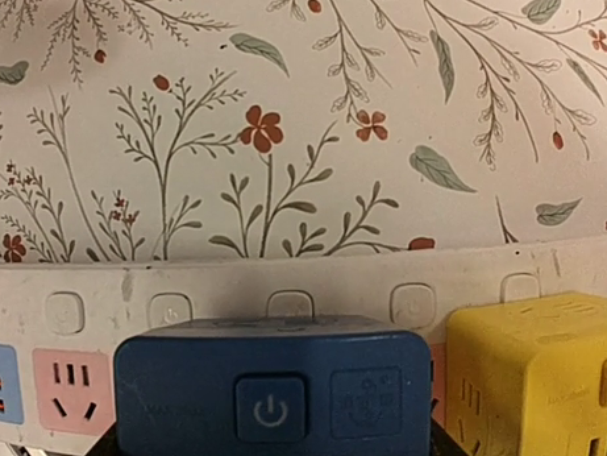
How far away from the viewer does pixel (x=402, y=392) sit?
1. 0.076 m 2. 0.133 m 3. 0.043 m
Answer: 1. 0.076 m
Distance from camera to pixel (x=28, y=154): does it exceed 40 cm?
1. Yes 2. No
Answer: 2. No
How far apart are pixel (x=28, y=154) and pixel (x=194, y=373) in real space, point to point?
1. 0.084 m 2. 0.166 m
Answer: 2. 0.166 m
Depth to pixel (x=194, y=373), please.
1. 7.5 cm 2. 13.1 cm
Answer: 1. 7.5 cm
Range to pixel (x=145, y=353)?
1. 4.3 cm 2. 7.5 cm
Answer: 2. 7.5 cm
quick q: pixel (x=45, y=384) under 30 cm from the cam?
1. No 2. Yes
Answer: 2. Yes
